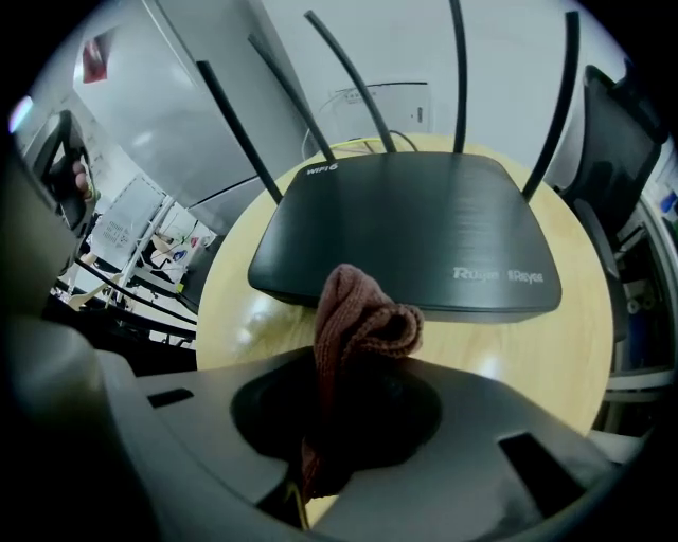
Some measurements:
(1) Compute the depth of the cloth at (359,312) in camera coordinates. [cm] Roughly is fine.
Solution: Somewhere near 8 centimeters.
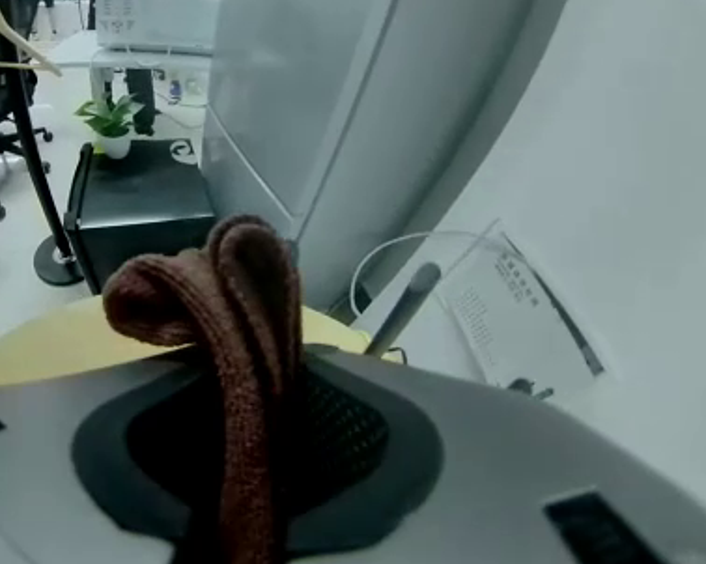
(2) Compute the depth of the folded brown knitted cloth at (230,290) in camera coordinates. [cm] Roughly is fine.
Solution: Somewhere near 8 centimeters.
